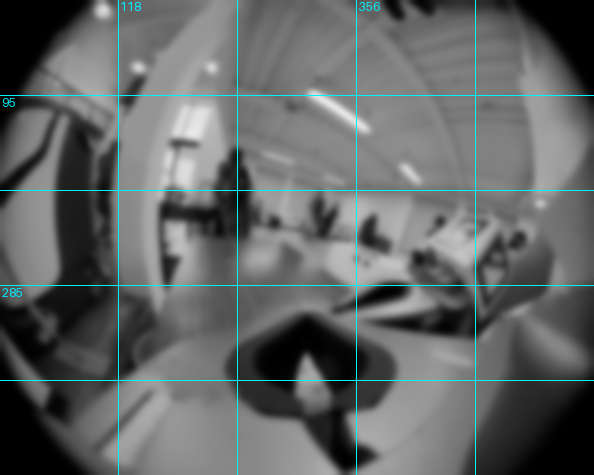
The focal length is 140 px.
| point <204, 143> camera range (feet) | 13.4 |
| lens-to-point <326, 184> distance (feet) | 17.0 |
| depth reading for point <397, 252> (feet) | 13.7 |
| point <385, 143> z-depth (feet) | 7.6 |
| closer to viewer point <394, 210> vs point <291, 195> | point <394, 210> |
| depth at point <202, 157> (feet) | 13.8 |
